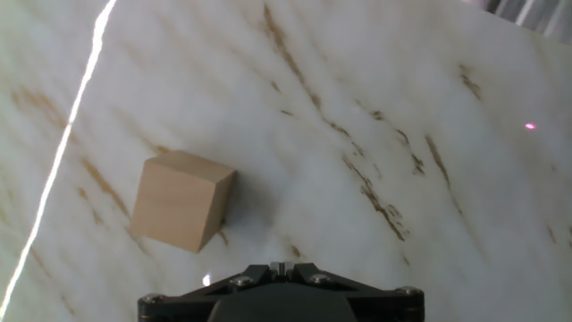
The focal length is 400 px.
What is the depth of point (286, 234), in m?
0.349
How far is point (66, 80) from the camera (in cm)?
35.2
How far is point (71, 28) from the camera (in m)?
0.344
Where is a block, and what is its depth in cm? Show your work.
Location: (185, 182)
Endpoints: (168, 244), (193, 156)
Span in the image = √((193 - 168)² + (244 - 156)²) = 91 px
Physical span ≈ 7.3 cm
Depth = focal length · physical span / span in the image = 400 · 7.3 / 91 = 32.1 cm
